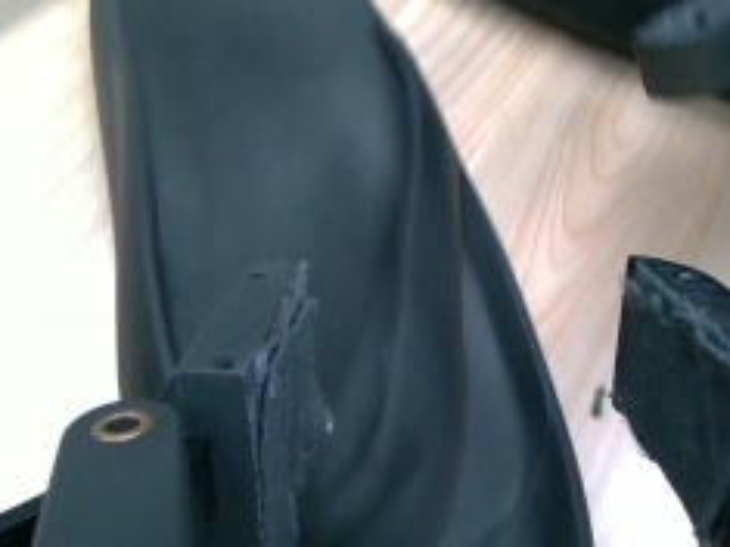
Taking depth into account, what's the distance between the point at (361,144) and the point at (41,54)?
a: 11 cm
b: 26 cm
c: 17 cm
a: 11 cm
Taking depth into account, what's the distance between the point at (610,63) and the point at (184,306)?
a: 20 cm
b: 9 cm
a: 20 cm
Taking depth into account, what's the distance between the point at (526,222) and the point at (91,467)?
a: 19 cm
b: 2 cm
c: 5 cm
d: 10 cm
a: 19 cm
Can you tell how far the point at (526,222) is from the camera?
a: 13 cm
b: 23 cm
b: 23 cm
